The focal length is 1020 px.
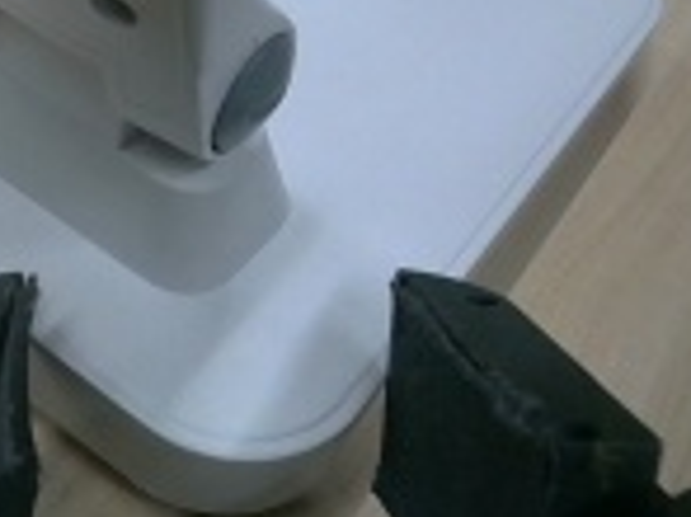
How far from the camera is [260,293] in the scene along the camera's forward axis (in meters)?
0.111

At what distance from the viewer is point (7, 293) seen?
0.088 metres

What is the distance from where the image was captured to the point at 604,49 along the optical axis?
15.5 cm

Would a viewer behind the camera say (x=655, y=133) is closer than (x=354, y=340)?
No

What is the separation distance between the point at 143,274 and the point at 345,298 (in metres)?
0.022

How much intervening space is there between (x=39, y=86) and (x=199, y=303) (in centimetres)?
2.8

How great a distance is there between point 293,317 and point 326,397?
1.1 centimetres

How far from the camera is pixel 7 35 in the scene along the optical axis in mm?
94

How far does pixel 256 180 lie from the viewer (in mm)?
110

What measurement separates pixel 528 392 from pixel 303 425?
0.030 m

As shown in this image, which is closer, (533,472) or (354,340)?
(533,472)

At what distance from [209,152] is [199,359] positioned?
0.85 inches

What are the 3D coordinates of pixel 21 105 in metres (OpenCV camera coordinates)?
(-0.035, -0.017, 0.106)

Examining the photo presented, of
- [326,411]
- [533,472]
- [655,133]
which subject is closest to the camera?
[533,472]

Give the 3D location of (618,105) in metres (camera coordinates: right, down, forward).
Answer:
(0.042, -0.024, 0.174)

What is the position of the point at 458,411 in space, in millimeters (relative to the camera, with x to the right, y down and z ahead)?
(8, 12, 84)

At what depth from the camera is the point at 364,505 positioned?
118 millimetres

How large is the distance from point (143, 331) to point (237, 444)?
1.6 cm

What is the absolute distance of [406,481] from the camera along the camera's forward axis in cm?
9.5

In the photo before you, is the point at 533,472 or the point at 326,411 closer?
the point at 533,472

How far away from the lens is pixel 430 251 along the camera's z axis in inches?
4.74

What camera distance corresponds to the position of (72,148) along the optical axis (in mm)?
105

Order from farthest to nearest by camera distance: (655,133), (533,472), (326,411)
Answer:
(655,133)
(326,411)
(533,472)
